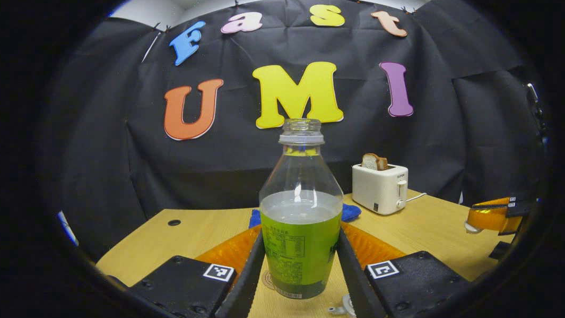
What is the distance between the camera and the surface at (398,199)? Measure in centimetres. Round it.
40 centimetres

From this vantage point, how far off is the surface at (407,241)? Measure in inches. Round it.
10 inches

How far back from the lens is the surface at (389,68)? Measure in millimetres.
535 millimetres

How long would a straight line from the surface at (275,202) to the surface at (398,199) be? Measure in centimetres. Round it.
47 centimetres

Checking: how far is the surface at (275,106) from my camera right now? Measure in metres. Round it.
0.57 metres

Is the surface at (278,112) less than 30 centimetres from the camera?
No

